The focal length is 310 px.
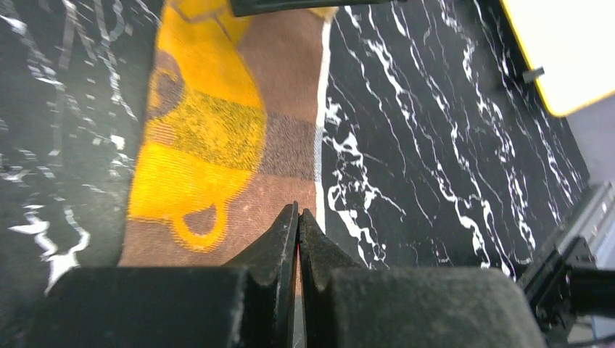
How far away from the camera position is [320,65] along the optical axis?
0.835 ft

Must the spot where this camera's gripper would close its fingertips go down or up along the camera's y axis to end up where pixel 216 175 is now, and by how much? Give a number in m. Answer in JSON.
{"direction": "up", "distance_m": 0.020}

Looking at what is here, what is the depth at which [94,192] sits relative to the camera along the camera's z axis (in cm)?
17.8

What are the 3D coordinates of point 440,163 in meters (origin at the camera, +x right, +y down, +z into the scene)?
(0.153, -0.015, 0.345)

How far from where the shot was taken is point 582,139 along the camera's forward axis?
1.885 feet

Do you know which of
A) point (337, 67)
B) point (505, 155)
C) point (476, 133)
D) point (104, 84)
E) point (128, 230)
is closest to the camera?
point (128, 230)

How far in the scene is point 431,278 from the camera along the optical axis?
34 mm

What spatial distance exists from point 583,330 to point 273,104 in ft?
1.698

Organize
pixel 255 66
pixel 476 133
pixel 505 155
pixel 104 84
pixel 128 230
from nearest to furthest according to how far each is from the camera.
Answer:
pixel 128 230
pixel 104 84
pixel 255 66
pixel 476 133
pixel 505 155

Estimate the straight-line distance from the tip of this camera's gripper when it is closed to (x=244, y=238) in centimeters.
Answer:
6.9

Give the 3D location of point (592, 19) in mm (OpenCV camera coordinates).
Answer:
(414, -224, 444)

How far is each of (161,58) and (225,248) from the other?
0.125m

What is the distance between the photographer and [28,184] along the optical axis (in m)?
0.164

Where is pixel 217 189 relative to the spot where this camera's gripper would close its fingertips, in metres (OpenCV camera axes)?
(-0.052, -0.011, 0.051)

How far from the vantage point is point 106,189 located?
7.15 inches

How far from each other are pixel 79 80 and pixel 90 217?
82 mm

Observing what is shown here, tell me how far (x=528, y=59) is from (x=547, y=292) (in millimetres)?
324

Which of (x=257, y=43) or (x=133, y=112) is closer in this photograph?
(x=133, y=112)

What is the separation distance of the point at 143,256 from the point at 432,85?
13.55 inches

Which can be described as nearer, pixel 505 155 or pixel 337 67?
pixel 337 67

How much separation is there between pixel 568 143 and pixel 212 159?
0.624m

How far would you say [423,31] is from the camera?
377mm

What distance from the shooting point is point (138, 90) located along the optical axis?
7.90 inches

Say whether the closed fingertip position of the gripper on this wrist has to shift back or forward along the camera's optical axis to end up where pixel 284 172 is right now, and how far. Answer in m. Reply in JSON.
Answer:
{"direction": "forward", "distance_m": 0.075}

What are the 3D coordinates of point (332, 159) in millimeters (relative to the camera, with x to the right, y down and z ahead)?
(26, -15, 270)

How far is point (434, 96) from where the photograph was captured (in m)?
0.364

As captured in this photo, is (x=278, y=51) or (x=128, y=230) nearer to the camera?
(x=128, y=230)
